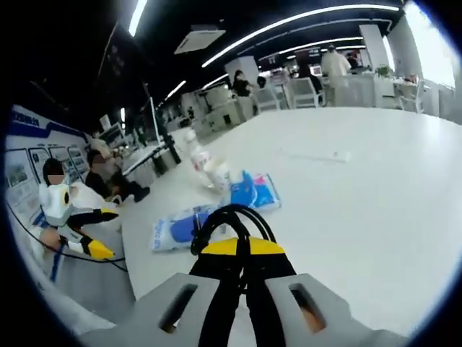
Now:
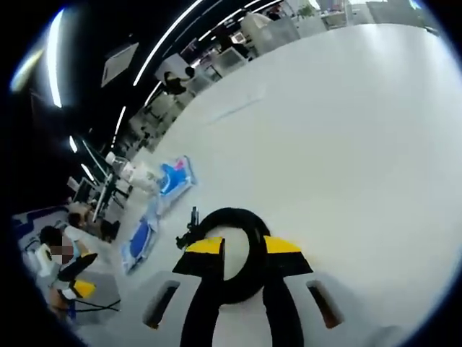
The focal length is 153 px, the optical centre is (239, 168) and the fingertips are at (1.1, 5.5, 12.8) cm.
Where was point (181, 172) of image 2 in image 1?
[264, 189]
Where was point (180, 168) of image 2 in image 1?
[260, 183]
